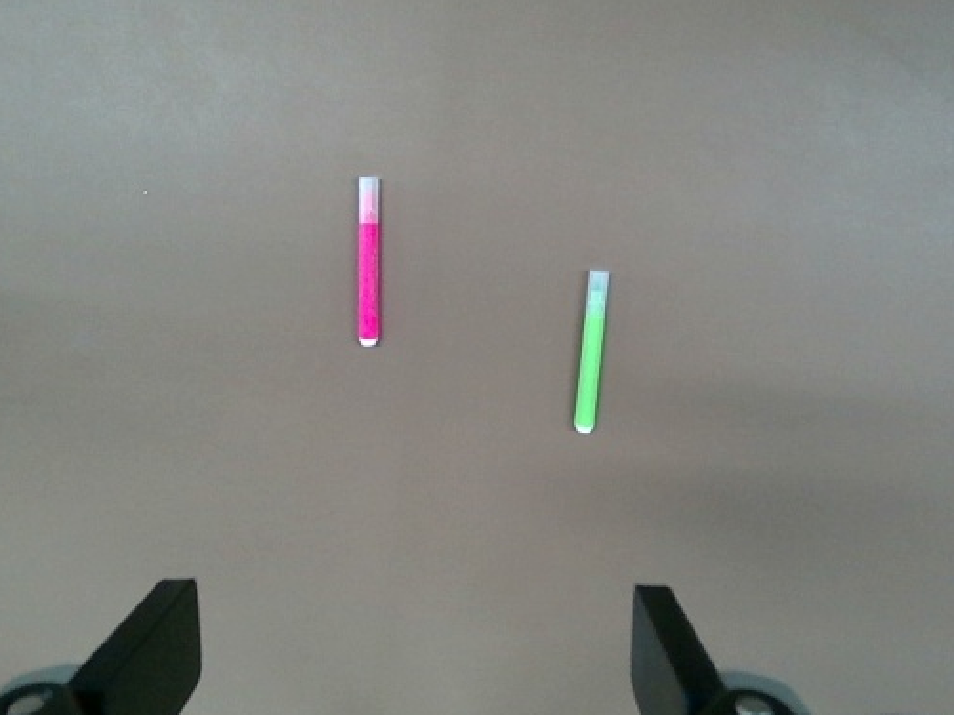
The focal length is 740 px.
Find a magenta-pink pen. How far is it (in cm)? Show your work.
Position in the image: (367, 183)
Edges: (369, 178), (369, 346)
Size in pixels = 346 − 178 = 168 px
True size ≈ 13.3 cm
Distance from the camera = focal length × true size / size in pixels = 740 × 13.3 / 168 = 58.6 cm
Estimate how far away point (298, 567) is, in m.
0.636
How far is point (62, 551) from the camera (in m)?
0.635
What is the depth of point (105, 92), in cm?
56.9
